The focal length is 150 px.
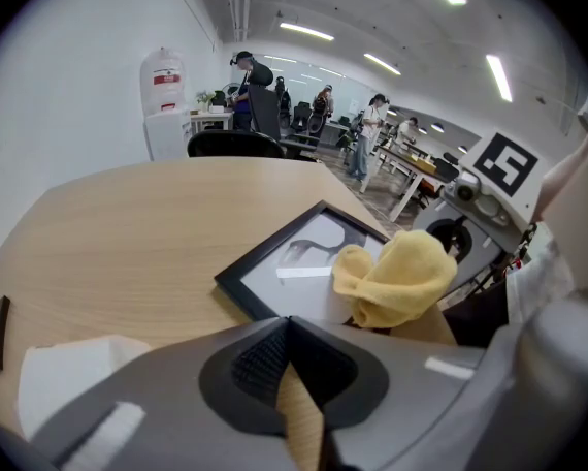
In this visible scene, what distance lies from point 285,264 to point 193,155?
2.362 ft

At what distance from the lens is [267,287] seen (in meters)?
0.132

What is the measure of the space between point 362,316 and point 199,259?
168 millimetres

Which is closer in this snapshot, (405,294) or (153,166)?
(405,294)

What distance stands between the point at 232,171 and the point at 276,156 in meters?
0.353

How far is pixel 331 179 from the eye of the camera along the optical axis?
368 millimetres

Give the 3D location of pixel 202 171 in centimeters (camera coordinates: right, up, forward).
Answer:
(-18.8, 13.5, 28.1)

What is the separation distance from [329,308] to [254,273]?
0.252ft

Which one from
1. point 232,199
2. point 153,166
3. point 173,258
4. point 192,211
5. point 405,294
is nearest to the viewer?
point 405,294

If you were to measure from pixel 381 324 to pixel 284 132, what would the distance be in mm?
4434

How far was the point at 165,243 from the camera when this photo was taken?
0.482ft

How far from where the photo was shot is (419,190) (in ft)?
7.852

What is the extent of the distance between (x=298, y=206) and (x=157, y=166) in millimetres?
353

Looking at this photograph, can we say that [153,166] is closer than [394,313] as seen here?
No

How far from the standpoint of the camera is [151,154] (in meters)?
0.819

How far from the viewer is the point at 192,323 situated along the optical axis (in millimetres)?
100

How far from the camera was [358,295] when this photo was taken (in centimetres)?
11.8

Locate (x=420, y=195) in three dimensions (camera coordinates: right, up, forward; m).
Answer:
(2.341, 0.755, 2.435)

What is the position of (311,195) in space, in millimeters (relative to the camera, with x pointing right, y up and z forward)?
(32, 74, 284)

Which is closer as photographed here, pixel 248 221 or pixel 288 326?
pixel 288 326

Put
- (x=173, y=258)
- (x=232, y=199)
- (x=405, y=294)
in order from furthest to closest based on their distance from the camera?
(x=232, y=199)
(x=173, y=258)
(x=405, y=294)

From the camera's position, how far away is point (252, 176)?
0.297 meters

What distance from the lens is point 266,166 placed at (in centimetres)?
34.5
